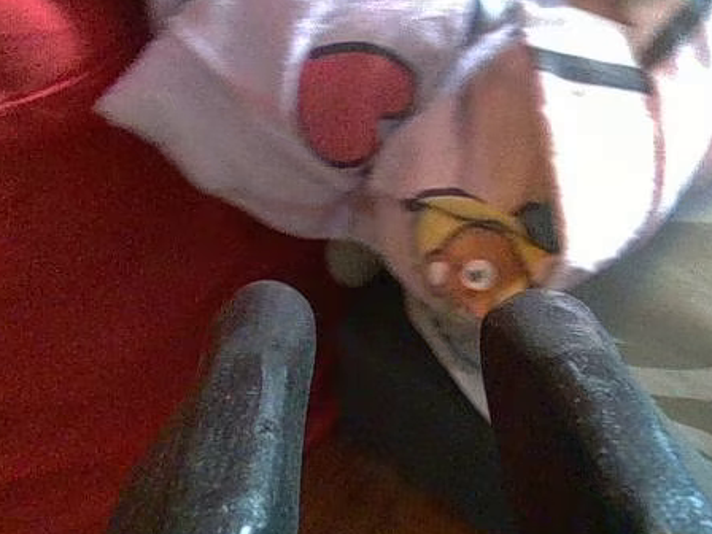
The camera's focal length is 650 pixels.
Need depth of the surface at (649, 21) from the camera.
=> ~23.8 cm
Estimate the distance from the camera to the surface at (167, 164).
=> ~33.5 cm
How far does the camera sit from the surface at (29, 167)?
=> ~28.3 cm
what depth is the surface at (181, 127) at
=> ~29.0 cm
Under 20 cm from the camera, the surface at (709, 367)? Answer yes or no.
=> no
